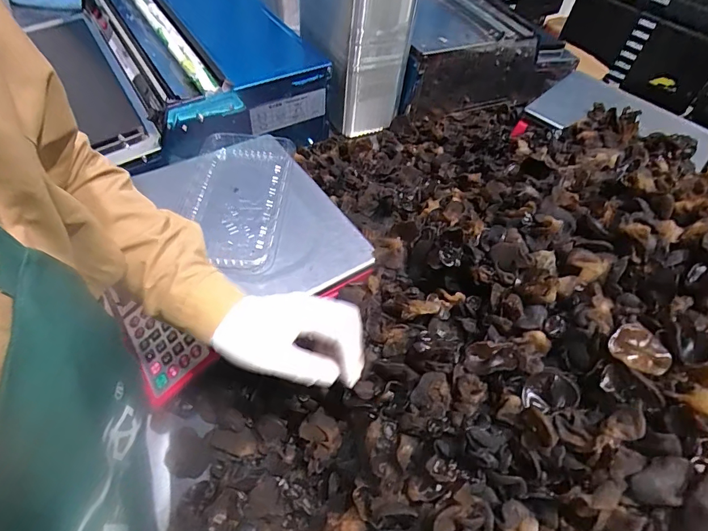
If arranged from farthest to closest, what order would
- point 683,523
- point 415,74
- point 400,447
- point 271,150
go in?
point 415,74 > point 271,150 > point 400,447 > point 683,523

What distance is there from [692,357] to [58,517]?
1.527ft

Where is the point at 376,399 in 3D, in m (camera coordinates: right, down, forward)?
(0.022, 0.129, 0.415)

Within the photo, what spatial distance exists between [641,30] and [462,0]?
1.476m

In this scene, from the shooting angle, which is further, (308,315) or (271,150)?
(271,150)

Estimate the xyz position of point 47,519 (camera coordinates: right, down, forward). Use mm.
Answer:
(-172, 142, 241)

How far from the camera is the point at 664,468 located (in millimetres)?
311

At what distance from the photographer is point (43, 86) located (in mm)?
242

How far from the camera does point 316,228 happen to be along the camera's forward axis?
561 mm

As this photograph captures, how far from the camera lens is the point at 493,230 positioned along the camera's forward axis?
47.7 cm

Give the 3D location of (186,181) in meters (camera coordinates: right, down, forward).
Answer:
(-0.228, -0.114, 0.584)

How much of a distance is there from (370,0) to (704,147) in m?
0.643

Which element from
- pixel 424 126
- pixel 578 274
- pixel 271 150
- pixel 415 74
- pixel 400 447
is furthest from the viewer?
pixel 424 126

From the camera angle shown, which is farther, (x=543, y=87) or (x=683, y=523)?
(x=543, y=87)

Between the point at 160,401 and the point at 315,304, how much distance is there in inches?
9.69

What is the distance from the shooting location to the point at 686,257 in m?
0.417

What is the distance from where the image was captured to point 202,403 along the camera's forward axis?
1.693ft

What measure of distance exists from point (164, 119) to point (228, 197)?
0.184m

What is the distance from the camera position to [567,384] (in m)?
0.356

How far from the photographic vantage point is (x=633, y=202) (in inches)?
18.14

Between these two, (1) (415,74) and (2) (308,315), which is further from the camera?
(1) (415,74)

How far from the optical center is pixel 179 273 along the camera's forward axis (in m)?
0.364

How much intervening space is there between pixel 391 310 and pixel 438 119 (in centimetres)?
57.1
